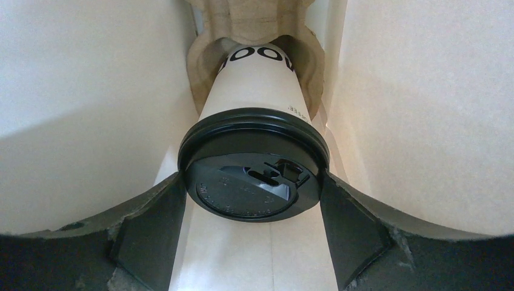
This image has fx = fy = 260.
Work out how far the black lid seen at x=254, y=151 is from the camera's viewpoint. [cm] Depth: 12.0 centimetres.
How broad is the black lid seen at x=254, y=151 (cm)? My estimate is 7.9 centimetres.
